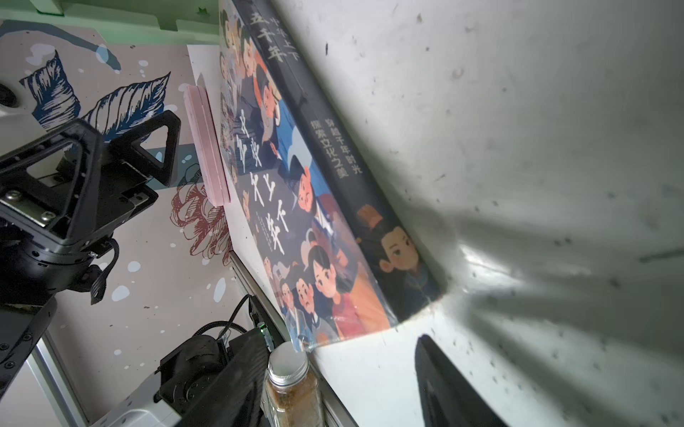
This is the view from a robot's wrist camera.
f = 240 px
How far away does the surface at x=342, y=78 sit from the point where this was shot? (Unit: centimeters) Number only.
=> 12.2
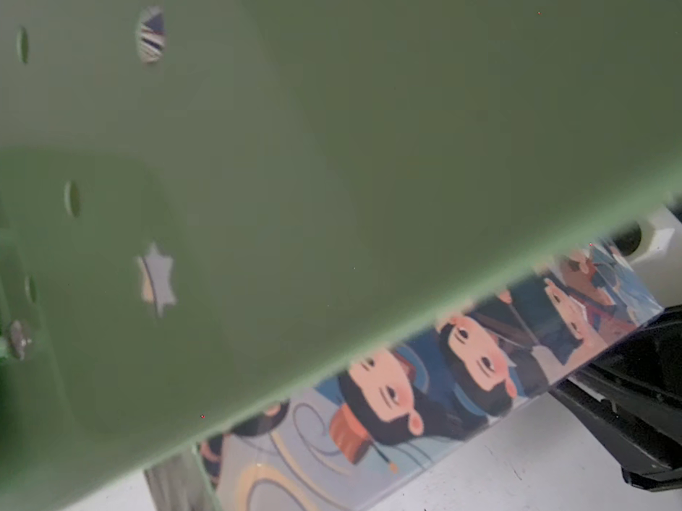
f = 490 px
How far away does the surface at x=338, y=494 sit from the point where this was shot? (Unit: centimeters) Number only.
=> 9.3
